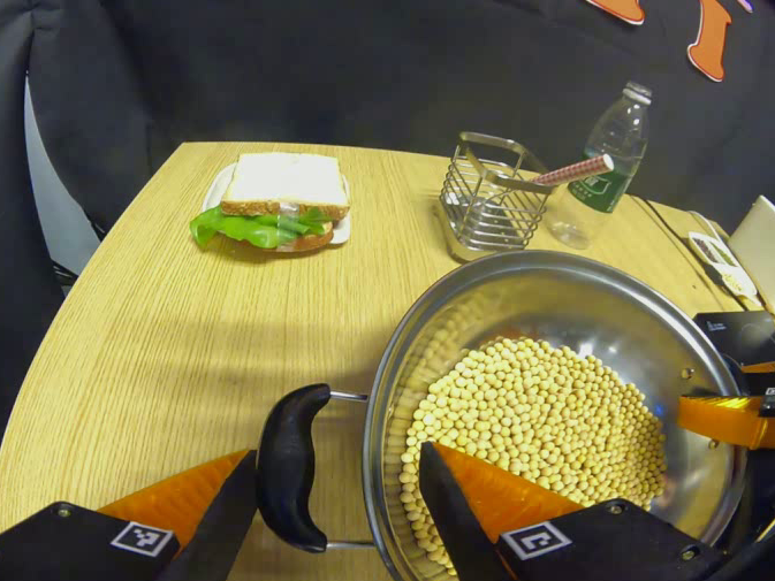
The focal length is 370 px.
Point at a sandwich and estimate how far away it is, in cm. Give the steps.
Position in the image: (282, 208)
Edge pixels: (220, 202), (349, 202)
Apparent size = 349 − 220 = 129 px
True size ≈ 9.8 cm
Distance from the camera = focal length × true size ÷ apparent size = 370 × 9.8 ÷ 129 = 28.1 cm
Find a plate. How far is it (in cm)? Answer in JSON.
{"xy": [343, 237], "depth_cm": 30.2}
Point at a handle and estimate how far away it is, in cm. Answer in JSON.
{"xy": [287, 450], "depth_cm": 12.9}
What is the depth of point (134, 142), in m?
0.49
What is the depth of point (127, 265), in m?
0.26
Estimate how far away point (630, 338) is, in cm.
21.4
